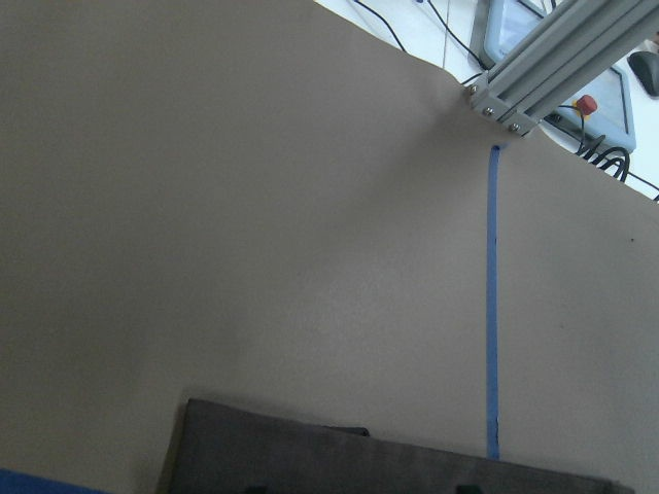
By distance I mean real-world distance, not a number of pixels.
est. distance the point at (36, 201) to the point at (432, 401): 256 millimetres.
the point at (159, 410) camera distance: 232 millimetres.
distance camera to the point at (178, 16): 342 millimetres.
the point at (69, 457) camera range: 209 millimetres.
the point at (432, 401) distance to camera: 305 millimetres.
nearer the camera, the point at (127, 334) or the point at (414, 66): The point at (127, 334).
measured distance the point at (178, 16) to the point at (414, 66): 213 millimetres.
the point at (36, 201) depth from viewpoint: 248 millimetres.
